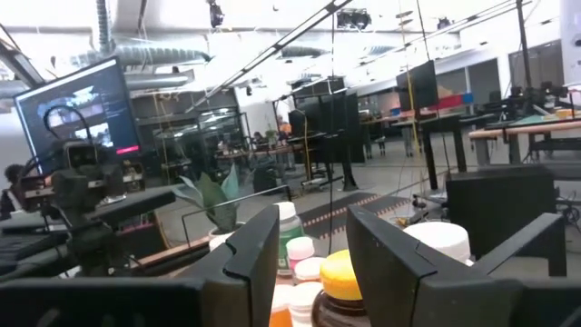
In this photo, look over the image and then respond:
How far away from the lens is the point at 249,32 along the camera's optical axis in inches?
191.40

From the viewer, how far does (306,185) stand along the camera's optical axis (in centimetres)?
469.5

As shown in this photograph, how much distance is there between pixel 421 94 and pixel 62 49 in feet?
14.165

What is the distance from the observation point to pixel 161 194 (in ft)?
3.725

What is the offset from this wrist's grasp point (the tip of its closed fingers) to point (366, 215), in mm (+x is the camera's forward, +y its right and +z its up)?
(-16, 14, 2)

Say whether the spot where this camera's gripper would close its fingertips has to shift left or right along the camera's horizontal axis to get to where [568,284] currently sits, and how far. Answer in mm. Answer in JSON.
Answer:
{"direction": "right", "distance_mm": 23}

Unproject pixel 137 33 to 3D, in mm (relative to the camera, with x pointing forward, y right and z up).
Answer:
(4048, -2109, 1841)

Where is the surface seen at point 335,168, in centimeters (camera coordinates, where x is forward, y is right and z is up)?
(468.4, 74.7, -5.4)

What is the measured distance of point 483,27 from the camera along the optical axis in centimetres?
462.4

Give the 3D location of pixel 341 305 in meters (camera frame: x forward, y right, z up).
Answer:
(0.194, 0.035, -0.094)

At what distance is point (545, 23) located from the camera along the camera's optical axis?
3524 mm

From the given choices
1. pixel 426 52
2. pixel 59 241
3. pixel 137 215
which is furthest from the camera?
pixel 426 52

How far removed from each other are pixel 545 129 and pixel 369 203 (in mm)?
1904

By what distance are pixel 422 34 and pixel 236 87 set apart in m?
3.274

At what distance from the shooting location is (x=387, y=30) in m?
5.258

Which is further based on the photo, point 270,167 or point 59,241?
point 270,167

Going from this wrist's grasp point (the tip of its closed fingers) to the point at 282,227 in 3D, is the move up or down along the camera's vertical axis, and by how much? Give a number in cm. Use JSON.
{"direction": "down", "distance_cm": 8.1}

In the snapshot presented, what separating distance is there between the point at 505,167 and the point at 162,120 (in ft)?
15.761

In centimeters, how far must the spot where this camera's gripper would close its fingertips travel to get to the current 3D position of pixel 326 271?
11.6

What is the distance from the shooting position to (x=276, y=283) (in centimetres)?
47.2

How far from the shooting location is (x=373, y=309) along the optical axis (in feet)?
0.265

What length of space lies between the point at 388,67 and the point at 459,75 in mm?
1219

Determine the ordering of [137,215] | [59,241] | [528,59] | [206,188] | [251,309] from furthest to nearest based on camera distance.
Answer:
[528,59] → [137,215] → [59,241] → [206,188] → [251,309]

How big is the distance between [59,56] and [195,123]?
6.708ft

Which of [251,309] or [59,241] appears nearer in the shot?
[251,309]

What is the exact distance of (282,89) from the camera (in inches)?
213.38

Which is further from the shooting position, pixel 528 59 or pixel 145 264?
pixel 528 59
